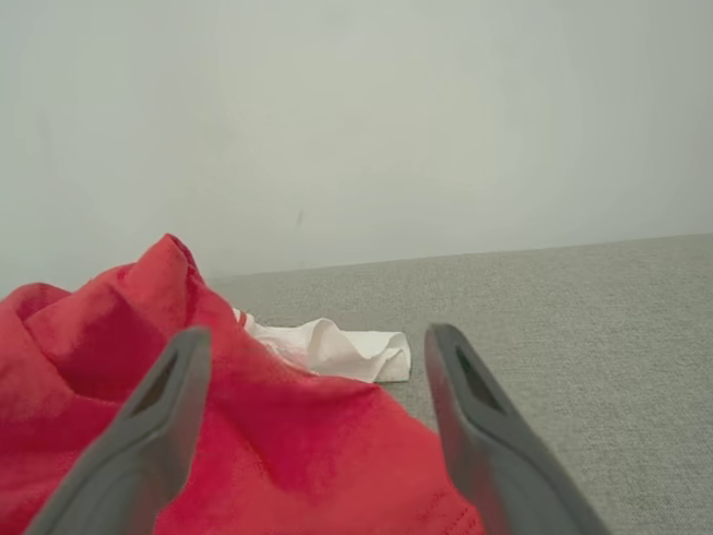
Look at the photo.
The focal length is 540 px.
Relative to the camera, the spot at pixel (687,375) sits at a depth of 27.0 cm.
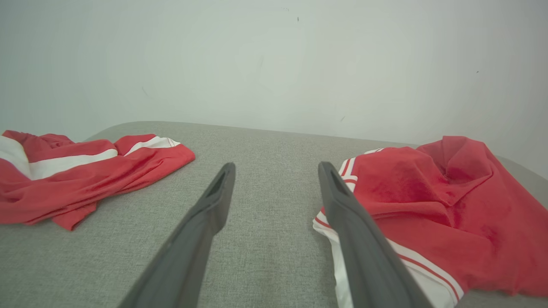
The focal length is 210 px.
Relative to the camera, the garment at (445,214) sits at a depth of 23.6 cm.
